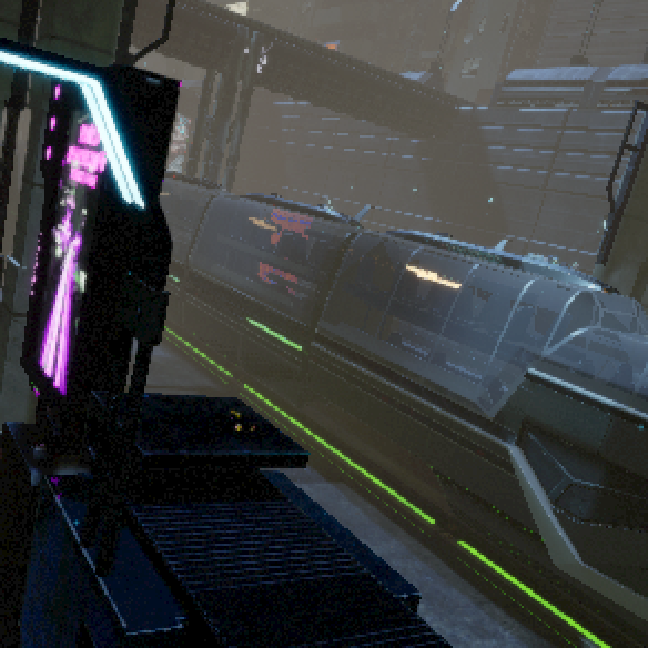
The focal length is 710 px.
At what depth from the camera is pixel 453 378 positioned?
14912 mm

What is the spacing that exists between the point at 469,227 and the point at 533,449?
26.7m

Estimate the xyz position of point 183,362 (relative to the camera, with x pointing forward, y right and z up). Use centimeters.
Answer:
(2492, -513, -146)

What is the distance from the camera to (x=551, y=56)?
49.6 metres

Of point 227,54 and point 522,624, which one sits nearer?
point 522,624

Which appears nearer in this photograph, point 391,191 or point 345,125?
point 391,191

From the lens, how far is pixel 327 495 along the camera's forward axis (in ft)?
54.1

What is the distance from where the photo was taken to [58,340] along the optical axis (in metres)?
6.94

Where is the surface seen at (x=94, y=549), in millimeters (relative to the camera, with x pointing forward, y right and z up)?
(3477, -1189, -1164)

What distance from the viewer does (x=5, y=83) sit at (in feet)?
28.5

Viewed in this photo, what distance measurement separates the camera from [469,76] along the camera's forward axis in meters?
57.5

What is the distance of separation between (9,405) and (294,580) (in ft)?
24.8

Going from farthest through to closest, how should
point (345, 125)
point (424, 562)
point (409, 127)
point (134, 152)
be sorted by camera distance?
point (345, 125) > point (409, 127) > point (424, 562) > point (134, 152)

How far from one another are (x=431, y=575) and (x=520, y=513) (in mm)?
2252

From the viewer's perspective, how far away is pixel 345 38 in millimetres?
66487

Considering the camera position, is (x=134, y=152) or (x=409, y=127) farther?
(x=409, y=127)

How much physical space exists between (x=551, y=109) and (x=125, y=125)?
35583 millimetres

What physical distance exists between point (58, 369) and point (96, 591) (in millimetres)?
4038

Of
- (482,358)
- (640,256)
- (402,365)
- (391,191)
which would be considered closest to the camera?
(402,365)

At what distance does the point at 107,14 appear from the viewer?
9189 millimetres

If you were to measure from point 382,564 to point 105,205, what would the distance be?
3715 mm

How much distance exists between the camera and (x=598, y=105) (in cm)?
3383

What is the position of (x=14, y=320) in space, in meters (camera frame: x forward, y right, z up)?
(9.45, -4.29, 0.02)
